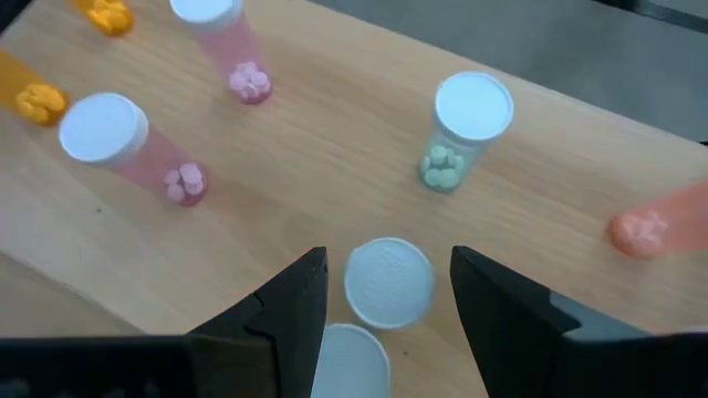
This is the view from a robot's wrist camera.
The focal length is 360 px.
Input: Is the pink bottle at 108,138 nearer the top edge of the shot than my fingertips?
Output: yes
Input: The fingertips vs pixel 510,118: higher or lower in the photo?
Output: lower
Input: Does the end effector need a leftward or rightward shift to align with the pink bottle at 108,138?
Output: left
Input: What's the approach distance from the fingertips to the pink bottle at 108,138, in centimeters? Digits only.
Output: 2.3
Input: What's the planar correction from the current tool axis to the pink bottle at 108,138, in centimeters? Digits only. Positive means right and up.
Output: -9.5, 3.3
